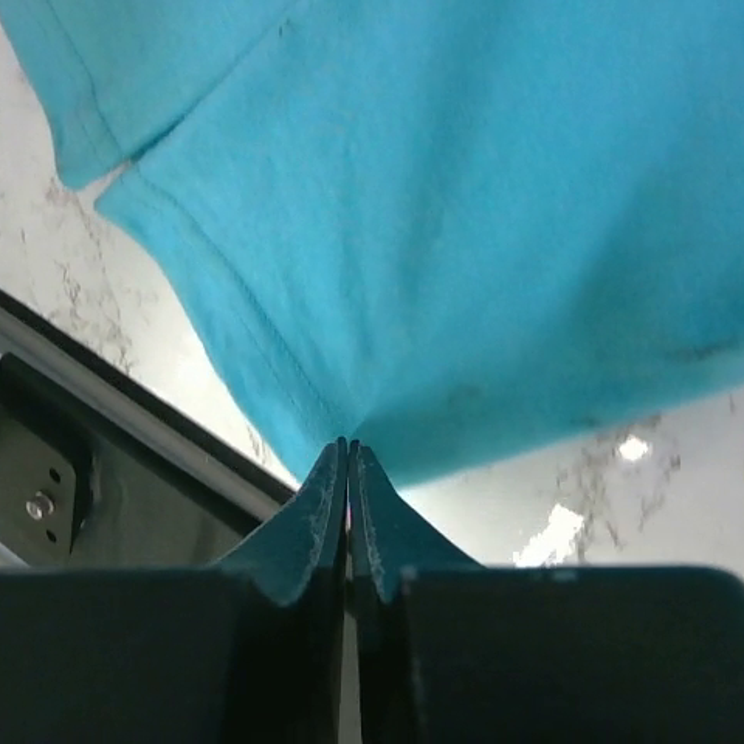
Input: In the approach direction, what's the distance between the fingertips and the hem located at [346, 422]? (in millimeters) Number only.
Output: 13
